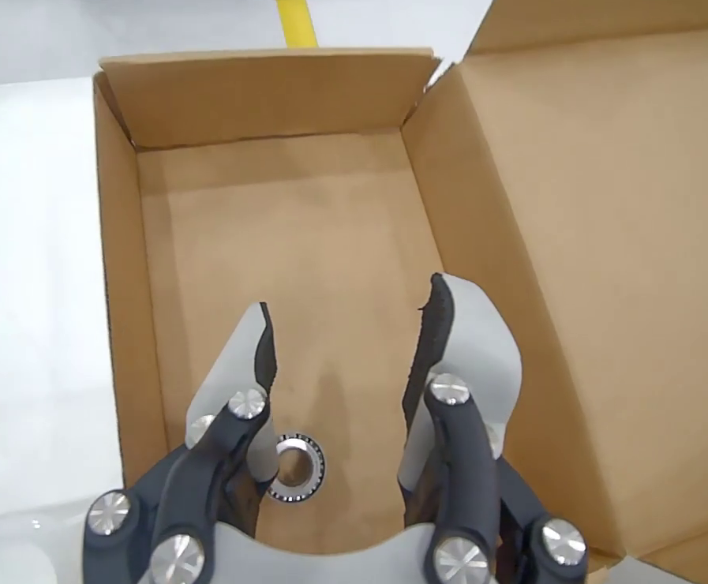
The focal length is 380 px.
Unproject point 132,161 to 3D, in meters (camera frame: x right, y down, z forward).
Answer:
(-0.147, -0.086, 0.240)

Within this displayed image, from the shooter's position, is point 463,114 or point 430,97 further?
point 430,97

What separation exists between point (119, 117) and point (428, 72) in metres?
0.20

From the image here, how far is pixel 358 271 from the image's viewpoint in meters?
0.26

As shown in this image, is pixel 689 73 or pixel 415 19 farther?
pixel 415 19

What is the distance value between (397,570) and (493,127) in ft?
0.80

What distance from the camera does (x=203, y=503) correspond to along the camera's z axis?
6.3cm

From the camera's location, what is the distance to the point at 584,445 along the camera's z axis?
0.19 m

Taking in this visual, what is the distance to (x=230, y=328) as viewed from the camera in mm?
228

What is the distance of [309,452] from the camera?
0.20 m

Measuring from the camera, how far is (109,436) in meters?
0.20

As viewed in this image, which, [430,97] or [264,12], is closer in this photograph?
[430,97]

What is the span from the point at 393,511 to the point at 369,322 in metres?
0.11

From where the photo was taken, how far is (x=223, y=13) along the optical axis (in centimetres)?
106.8

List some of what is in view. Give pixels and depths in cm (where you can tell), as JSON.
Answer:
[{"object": "box floor", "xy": [284, 222], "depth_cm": 25.6}, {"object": "small steel bearing ring", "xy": [294, 465]}]

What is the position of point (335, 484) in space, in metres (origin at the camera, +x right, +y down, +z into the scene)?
(-0.012, 0.111, 0.213)

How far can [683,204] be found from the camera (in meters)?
0.22

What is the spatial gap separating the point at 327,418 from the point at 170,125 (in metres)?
0.21
